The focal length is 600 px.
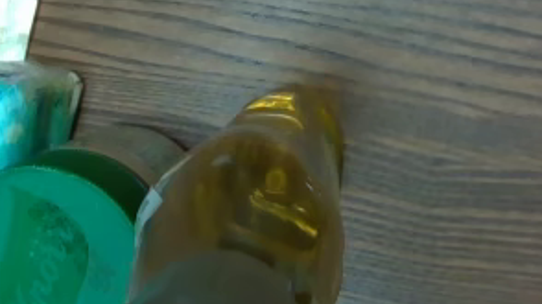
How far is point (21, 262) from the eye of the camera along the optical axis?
16.9cm

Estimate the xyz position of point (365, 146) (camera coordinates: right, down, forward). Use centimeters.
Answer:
(3.6, -0.2, 23.6)

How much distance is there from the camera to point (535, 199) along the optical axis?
233mm

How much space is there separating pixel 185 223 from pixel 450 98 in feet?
0.501

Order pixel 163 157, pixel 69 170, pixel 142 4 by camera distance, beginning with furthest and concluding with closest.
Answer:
pixel 142 4, pixel 163 157, pixel 69 170

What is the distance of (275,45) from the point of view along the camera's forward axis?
232 millimetres

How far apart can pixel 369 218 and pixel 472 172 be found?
4.3 cm

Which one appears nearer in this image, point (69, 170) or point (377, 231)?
point (69, 170)

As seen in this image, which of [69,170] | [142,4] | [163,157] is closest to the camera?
[69,170]

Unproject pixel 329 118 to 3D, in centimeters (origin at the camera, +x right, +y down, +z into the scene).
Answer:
(2.0, -1.2, 21.7)

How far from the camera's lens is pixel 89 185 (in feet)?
0.533

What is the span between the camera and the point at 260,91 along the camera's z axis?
236mm

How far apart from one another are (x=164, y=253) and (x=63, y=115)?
147mm

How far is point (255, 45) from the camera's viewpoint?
23.3cm

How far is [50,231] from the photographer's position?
166 millimetres

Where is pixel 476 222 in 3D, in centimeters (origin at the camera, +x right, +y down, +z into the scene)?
(7.9, 2.7, 23.7)

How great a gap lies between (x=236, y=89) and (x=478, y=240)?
0.111 metres

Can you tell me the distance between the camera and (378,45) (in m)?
0.229

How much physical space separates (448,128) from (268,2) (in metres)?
0.084

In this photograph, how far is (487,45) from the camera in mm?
225

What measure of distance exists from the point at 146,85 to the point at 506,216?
5.89 inches

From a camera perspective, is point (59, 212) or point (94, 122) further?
point (94, 122)

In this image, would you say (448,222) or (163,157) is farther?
(448,222)
